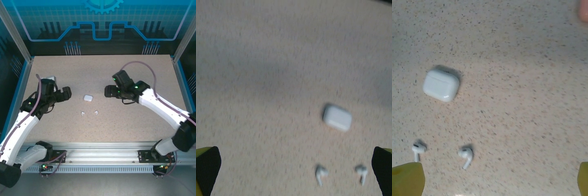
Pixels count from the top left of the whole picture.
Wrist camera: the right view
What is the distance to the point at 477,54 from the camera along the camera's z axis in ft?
1.009

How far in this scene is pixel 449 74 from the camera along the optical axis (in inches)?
12.08

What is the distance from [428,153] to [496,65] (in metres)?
0.180

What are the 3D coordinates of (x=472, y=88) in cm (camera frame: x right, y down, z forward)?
(-2.6, -1.4, 30.3)

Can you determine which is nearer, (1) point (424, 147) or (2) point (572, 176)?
(2) point (572, 176)

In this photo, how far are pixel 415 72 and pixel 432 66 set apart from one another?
0.036m

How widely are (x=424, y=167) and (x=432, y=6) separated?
280mm

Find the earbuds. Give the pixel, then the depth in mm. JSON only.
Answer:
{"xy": [466, 156], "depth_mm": 281}

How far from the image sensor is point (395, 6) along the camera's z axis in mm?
379

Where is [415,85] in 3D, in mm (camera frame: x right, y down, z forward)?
(-129, -21, 341)

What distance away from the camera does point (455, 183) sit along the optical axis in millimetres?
295

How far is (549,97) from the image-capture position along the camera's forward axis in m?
0.263

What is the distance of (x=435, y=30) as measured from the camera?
0.341 meters

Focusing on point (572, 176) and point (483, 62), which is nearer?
point (572, 176)

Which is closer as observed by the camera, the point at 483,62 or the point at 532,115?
the point at 532,115

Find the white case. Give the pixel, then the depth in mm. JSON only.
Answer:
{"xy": [441, 84], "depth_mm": 300}

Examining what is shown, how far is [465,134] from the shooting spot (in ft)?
0.982

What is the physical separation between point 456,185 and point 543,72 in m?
0.214

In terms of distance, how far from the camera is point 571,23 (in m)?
0.265
